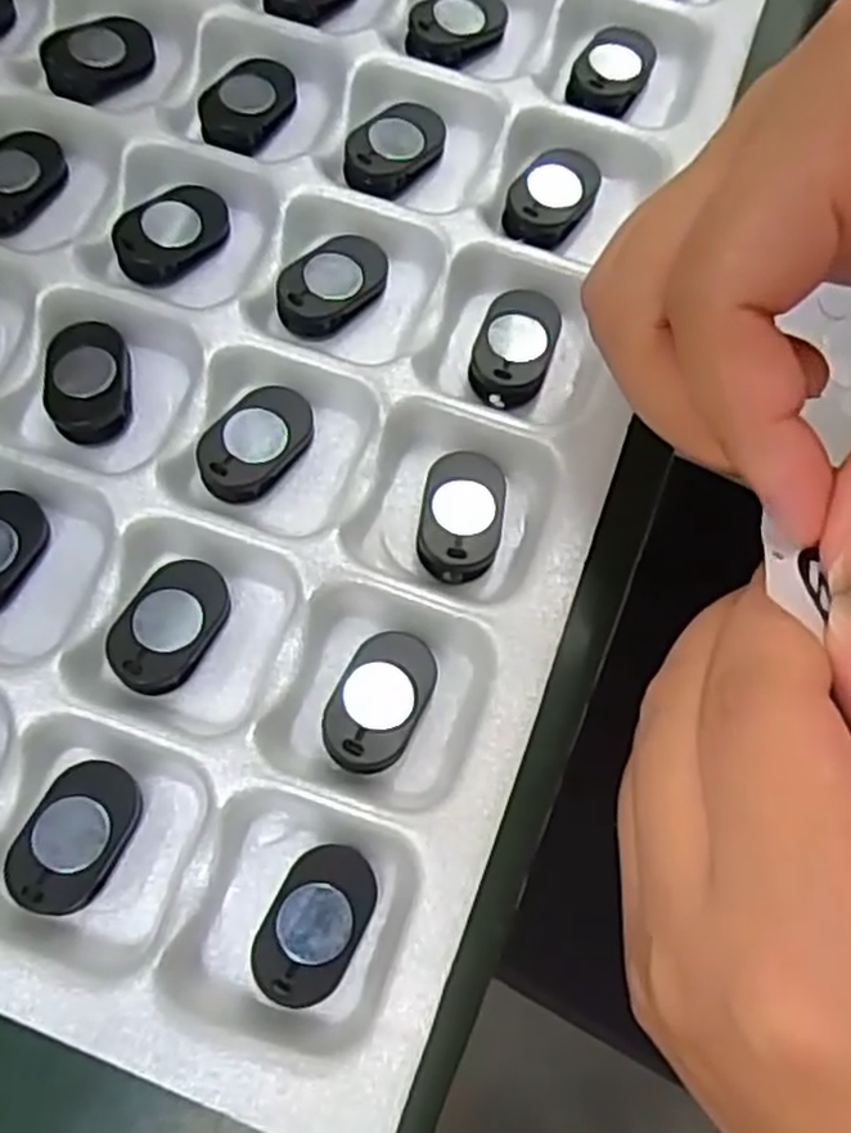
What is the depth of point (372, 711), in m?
0.175
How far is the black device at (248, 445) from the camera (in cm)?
19.5
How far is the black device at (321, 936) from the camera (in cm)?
16.5
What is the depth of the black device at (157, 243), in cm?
21.3
